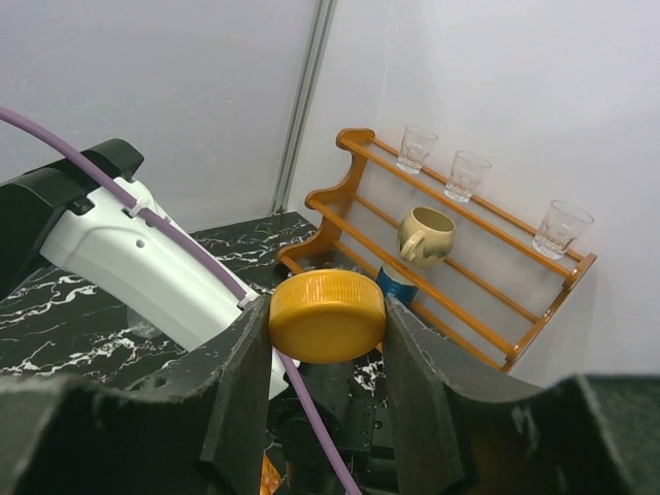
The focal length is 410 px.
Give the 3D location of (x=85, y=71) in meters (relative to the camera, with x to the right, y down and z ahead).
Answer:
(-0.407, -0.295, 0.652)

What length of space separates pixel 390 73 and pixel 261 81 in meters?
0.284

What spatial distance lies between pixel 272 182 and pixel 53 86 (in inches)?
21.18

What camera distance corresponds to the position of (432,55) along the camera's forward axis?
2.440 ft

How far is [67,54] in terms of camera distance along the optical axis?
0.624 m

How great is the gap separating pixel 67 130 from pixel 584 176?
2.796ft

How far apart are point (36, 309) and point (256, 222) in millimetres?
506

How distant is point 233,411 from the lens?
8.7 cm

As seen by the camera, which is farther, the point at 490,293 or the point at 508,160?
the point at 490,293

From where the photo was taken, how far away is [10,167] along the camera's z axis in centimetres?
65.5

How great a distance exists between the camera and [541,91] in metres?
0.635

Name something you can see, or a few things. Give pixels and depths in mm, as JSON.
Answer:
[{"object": "cap", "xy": [327, 315], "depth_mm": 120}]

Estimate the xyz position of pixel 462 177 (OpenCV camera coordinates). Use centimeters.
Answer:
(21.9, -12.6, 68.7)

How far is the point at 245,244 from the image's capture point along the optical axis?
0.925 meters

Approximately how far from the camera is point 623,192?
0.595 m

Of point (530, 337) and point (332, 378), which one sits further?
point (530, 337)

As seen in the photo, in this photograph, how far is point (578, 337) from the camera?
689mm

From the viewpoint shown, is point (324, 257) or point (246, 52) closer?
point (246, 52)
